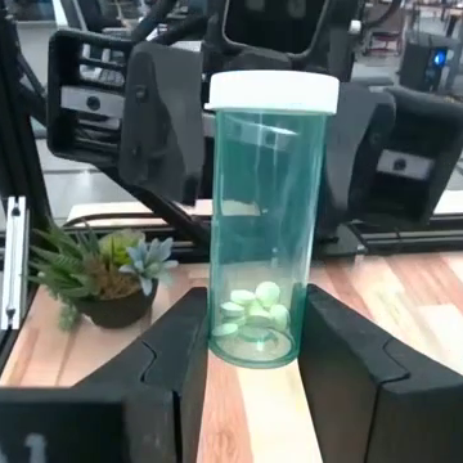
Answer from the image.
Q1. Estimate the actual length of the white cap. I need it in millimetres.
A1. 26

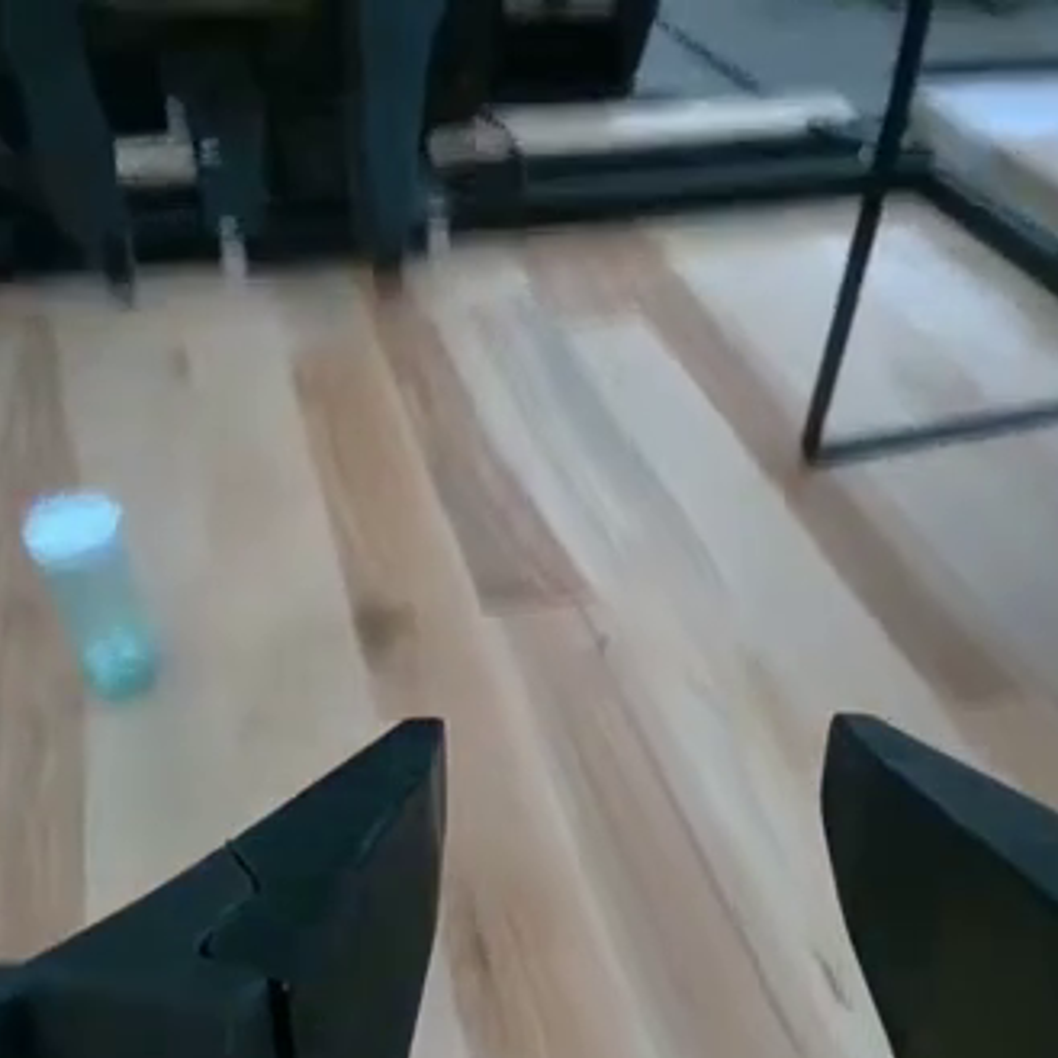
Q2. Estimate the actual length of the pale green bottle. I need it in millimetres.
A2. 67

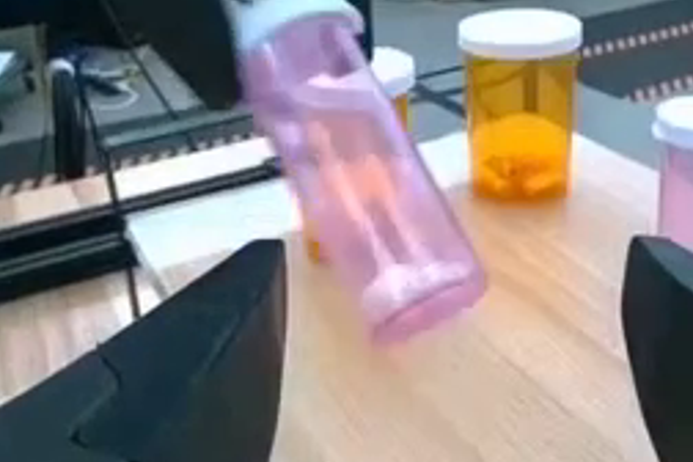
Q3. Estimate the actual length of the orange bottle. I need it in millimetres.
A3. 73

